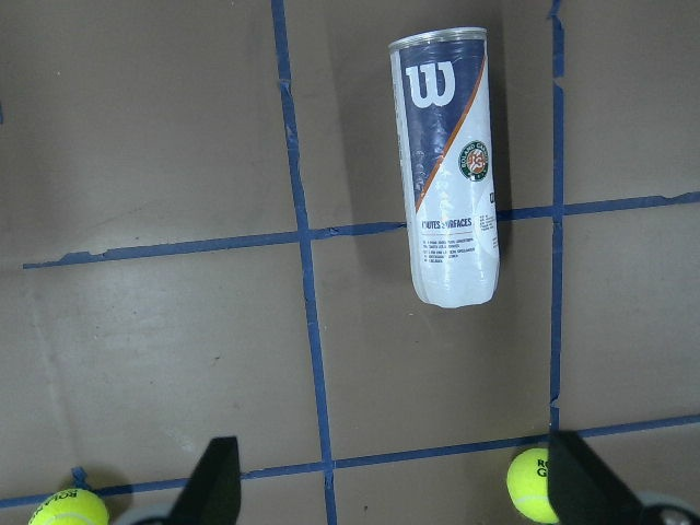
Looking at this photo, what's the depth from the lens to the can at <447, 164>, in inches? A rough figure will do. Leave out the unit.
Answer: 15
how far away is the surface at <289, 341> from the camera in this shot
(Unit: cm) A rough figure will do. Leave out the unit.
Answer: 48
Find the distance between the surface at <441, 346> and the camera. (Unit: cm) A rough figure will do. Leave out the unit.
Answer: 50
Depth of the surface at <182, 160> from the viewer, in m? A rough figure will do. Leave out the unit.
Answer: 0.44
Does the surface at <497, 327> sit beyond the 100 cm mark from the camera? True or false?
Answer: False.
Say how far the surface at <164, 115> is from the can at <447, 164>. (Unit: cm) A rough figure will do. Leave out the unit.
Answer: 24
